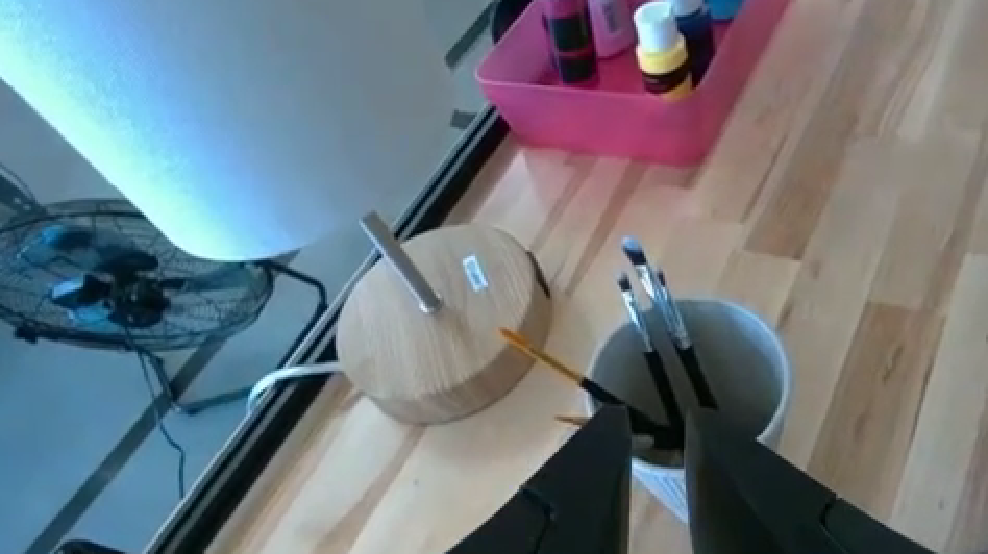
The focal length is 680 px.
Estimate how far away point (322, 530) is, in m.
0.402
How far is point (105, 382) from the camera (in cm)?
188.2
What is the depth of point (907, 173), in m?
0.439
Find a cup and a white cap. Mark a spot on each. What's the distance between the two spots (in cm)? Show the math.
Cup: pixel (738, 344), depth: about 29.2 cm
White cap: pixel (655, 17), depth: about 44.4 cm
Difference in the image plane: about 21.4 cm
Depth difference = 44.4 - 29.2 = 15.2 cm
Straight-line distance = sqrt(difference in the image plane^2 + depth difference^2) = sqrt(21.4^2 + 15.2^2) = 26.2 cm
